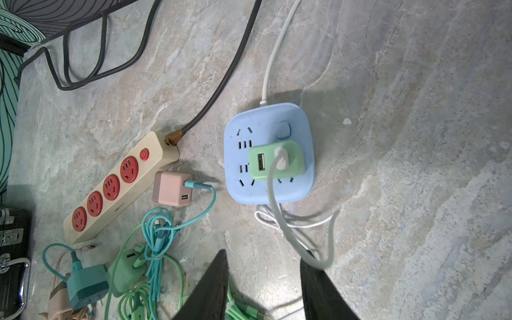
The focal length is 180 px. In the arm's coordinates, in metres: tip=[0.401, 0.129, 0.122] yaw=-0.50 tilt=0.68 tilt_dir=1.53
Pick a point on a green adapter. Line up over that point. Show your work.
Green adapter: pixel (296, 161)
Spot straight below the gripper: (296, 220)
Gap right in the image: about 0.011 m
Gap up in the image: about 0.055 m
Image right, in the arm's axes = (cos(yaw), sin(yaw)) = (cos(-0.50), sin(-0.50)) = (0.878, -0.479)
Image up, in the arm's axes = (-sin(yaw), cos(yaw)) = (0.479, 0.878)
Move = gap right * image right + gap up * image up = 0.011 * (0.878, -0.479) + 0.055 * (0.479, 0.878) = (0.036, 0.043) m
New position = tip + move = (0.401, 0.129) + (0.036, 0.043) = (0.437, 0.172) m
Distance to move = sqrt(0.036^2 + 0.043^2) = 0.056 m
Lined up to begin with (within 0.02 m)? 0.056 >= 0.02, so no
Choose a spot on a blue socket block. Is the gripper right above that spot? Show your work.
Blue socket block: pixel (232, 155)
Spot straight below the gripper: (296, 220)
Gap right in the image: about -0.066 m
Gap up in the image: about 0.068 m
Image right, in the arm's axes = (cos(yaw), sin(yaw)) = (cos(-0.50), sin(-0.50)) = (0.878, -0.479)
Image up, in the arm's axes = (-sin(yaw), cos(yaw)) = (0.479, 0.878)
Move = gap right * image right + gap up * image up = -0.066 * (0.878, -0.479) + 0.068 * (0.479, 0.878) = (-0.025, 0.091) m
New position = tip + move = (0.401, 0.129) + (-0.025, 0.091) = (0.376, 0.220) m
Distance to move = sqrt((-0.025)^2 + 0.091^2) = 0.094 m
Lined up (within 0.02 m)? 0.094 >= 0.02, so no
